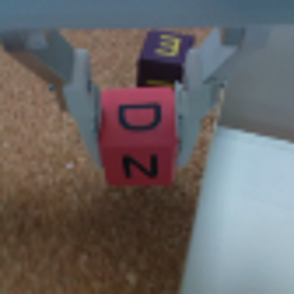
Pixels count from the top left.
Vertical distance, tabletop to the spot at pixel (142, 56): 35 millimetres
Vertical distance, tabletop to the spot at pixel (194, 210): 0 millimetres
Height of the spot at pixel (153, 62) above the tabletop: 33 millimetres
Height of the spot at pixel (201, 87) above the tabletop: 84 millimetres
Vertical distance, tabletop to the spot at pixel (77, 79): 86 millimetres
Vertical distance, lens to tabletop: 174 millimetres
